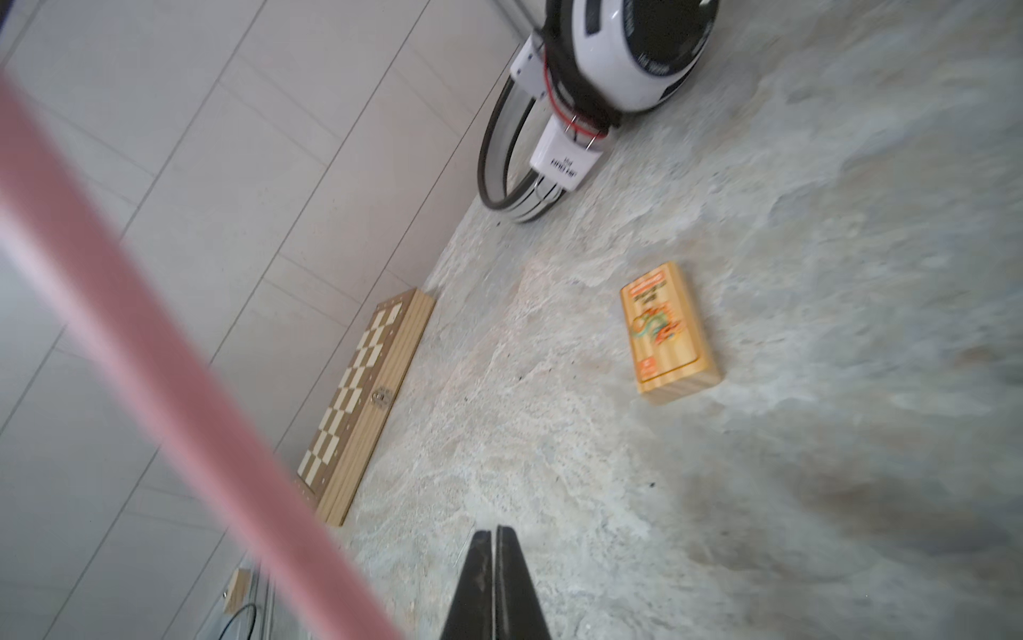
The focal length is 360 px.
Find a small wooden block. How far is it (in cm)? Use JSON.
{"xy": [673, 358], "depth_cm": 14.8}
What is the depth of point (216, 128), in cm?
41.7
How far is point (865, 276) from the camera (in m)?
0.12
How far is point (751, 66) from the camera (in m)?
0.21
